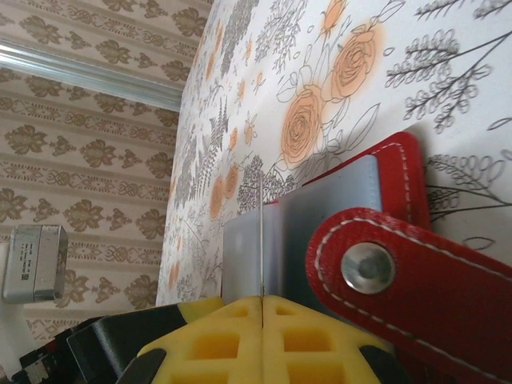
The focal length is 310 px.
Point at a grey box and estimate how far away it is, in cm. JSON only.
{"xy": [38, 250], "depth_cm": 16.8}
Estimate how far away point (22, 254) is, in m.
0.165
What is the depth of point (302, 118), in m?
0.157
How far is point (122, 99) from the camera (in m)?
0.743
